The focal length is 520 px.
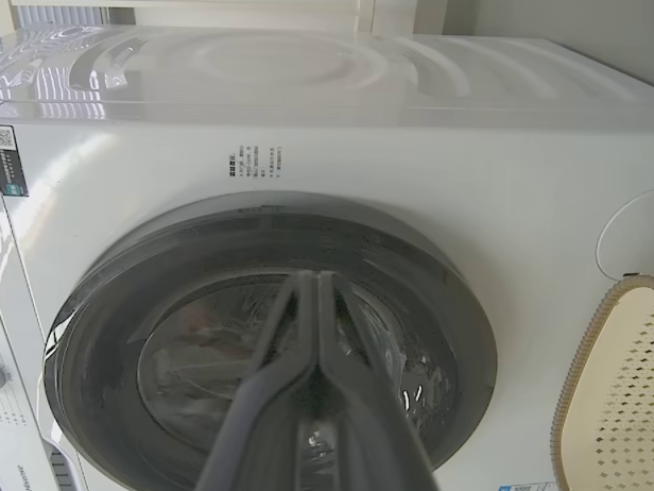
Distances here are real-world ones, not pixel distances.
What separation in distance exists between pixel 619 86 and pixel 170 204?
0.46m

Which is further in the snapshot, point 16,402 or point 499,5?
point 499,5

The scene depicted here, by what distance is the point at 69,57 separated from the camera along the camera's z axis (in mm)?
530

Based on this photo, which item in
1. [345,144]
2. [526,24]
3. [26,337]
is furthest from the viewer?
[526,24]

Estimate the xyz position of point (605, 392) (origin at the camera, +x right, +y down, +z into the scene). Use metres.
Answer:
(0.278, 0.146, 0.545)

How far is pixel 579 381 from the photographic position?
20.52 inches

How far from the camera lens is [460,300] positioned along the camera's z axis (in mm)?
455

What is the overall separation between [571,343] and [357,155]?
1.066ft

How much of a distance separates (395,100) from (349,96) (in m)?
0.04

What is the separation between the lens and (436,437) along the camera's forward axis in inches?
22.70

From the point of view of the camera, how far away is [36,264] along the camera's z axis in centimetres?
46.1

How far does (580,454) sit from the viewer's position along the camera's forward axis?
0.56 meters

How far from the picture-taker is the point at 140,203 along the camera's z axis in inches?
17.06

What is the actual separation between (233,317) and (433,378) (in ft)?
0.68

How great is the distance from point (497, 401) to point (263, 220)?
0.37 m

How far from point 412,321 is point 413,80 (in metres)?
0.24

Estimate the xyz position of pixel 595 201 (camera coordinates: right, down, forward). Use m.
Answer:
(0.236, -0.039, 0.469)

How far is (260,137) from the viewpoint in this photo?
408mm

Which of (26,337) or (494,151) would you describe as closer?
(494,151)

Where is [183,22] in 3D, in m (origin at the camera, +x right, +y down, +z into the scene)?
(-0.299, -0.462, 1.032)

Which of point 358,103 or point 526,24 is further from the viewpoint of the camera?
point 526,24

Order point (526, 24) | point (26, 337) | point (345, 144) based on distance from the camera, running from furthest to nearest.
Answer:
point (526, 24)
point (26, 337)
point (345, 144)

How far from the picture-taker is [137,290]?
0.45 meters
